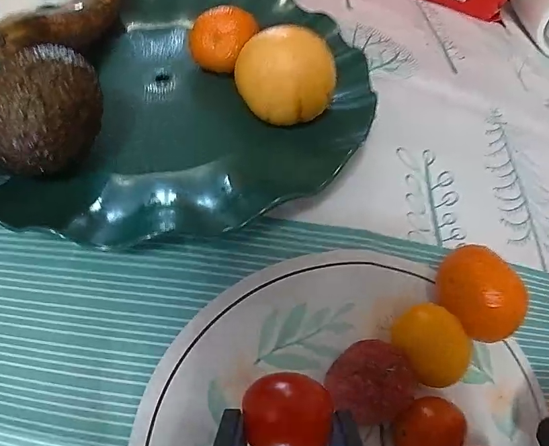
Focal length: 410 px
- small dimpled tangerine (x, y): column 222, row 37
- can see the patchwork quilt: Nope.
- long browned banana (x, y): column 68, row 21
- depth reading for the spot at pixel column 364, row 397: 5.2 inches.
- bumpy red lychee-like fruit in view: Yep.
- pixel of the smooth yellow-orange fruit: column 284, row 73
